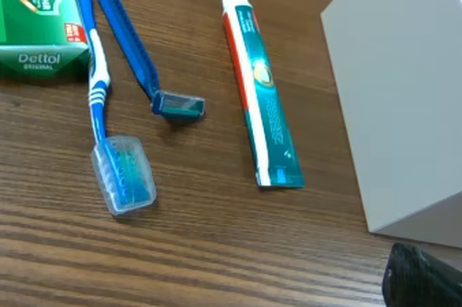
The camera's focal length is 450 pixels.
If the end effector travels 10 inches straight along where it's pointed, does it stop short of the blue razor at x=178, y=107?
no
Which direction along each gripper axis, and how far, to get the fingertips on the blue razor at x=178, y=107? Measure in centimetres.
0.2 centimetres to the right, 3.6 centimetres down and 15.0 centimetres forward
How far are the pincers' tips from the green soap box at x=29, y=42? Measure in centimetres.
approximately 15.2 centimetres
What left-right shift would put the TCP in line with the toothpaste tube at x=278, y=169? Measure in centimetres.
5.8 centimetres to the right
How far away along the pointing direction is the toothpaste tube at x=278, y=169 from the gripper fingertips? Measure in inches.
approximately 5.4 inches
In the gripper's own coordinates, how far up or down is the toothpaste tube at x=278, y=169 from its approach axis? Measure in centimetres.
6.8 centimetres down
